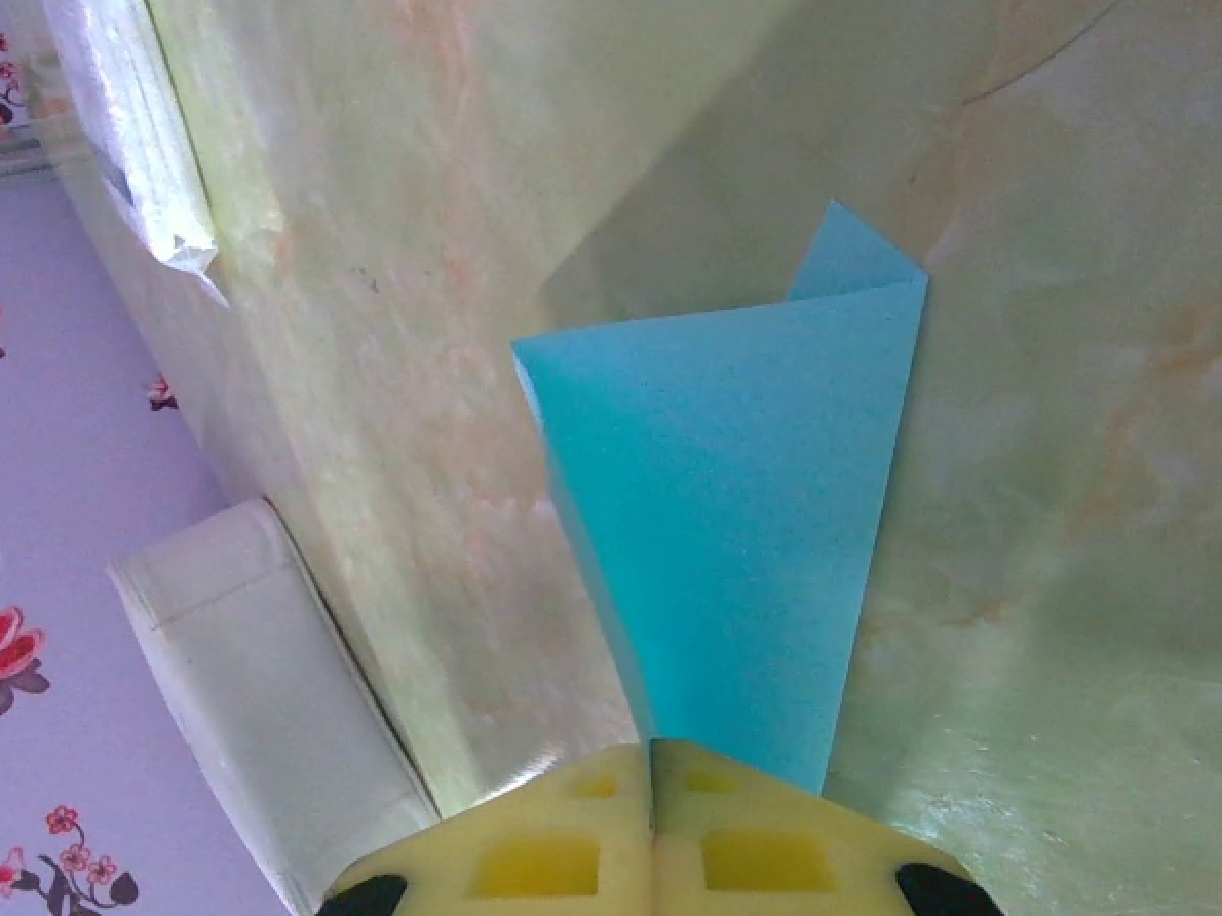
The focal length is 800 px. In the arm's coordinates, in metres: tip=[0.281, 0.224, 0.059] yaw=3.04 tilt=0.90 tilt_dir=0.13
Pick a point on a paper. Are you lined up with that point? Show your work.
Paper: pixel (734, 510)
Spot straight below the gripper: (894, 598)
Offset right in the picture ≈ -0.024 m
Offset up in the picture ≈ 0.007 m
Picture right, in the arm's axes = (cos(yaw), sin(yaw)) = (cos(3.04), sin(3.04)) = (-0.995, 0.101)
Picture up, in the arm's axes = (-sin(yaw), cos(yaw)) = (-0.101, -0.995)
Move = offset right · picture right + offset up · picture up = -0.024 · (-0.995, 0.101) + 0.007 · (-0.101, -0.995) = (0.023, -0.009) m
New position = tip + move = (0.281, 0.224) + (0.023, -0.009) = (0.304, 0.215) m
Length of the move = √(0.023² + (-0.009)²) = 0.025 m
Lined up (within 0.02 m)? 0.025 ≥ 0.02, so no
